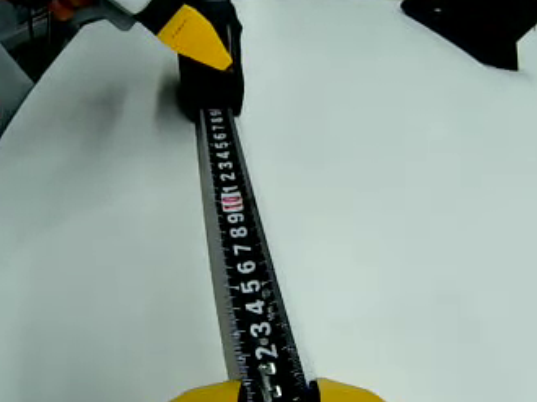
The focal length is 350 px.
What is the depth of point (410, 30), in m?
0.43
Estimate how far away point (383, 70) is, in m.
0.32
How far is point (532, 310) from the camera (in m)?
0.15
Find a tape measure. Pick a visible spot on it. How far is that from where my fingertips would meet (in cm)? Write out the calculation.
Where the fingertips would meet: pixel (289, 367), depth ≈ 12.5 cm
Tape measure: pixel (251, 308), depth ≈ 13.2 cm
Ahead = object depth - fingertip depth = 13.2 - 12.5 = 0.7 cm
Right of the fingertips ≈ -1.5 cm
Down from the fingertips ≈ -2.3 cm
Straight-line distance = sqrt(ahead^2 + right^2 + down^2) = sqrt(0.7^2 + (-1.5)^2 + (-2.3)^2) = 2.8 cm
